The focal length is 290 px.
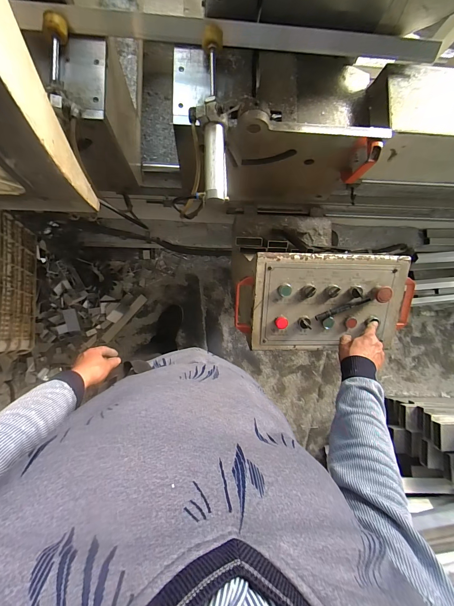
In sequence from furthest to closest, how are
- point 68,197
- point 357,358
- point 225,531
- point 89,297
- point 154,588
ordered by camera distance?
1. point 89,297
2. point 357,358
3. point 68,197
4. point 225,531
5. point 154,588

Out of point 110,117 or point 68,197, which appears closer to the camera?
point 68,197

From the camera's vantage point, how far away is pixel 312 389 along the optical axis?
1398mm

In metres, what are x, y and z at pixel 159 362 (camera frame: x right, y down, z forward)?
(-0.111, 0.098, 0.473)

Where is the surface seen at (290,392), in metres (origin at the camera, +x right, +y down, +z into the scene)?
(0.306, 0.433, 1.387)

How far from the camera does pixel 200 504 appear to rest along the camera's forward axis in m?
0.181

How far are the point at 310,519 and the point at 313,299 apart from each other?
0.491 metres

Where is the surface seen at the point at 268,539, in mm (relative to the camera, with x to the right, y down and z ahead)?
(25, 140, 170)

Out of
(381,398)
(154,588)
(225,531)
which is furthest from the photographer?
(381,398)

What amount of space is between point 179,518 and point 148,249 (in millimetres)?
1229

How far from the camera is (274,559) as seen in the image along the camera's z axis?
16.0cm

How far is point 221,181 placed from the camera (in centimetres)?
52.5

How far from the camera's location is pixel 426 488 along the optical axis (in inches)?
43.78

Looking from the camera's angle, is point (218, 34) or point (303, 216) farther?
point (303, 216)

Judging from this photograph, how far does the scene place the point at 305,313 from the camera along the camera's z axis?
0.661 m

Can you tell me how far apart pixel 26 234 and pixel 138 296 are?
0.486 metres

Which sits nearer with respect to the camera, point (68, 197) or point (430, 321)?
point (68, 197)

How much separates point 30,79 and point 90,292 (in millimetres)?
1010

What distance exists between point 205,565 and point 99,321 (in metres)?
1.262

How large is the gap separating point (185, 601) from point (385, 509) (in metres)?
0.363

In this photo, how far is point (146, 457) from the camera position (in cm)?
20.8

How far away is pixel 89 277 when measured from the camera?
1.185 meters

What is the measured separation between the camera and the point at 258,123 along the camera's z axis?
1.779 feet
